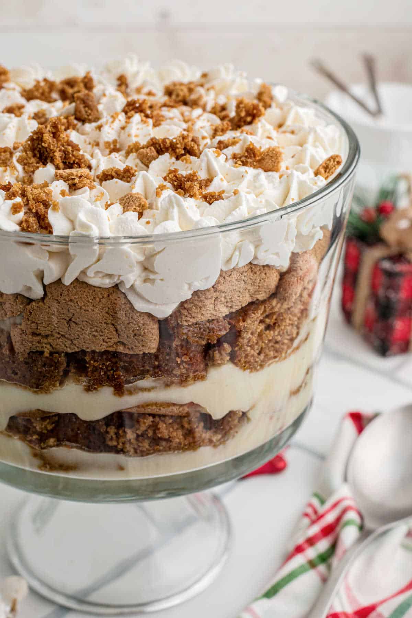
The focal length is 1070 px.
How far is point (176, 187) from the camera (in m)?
0.464
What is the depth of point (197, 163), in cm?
48.0
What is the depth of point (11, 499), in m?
0.589
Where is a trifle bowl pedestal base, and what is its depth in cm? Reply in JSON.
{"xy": [120, 552], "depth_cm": 55.3}
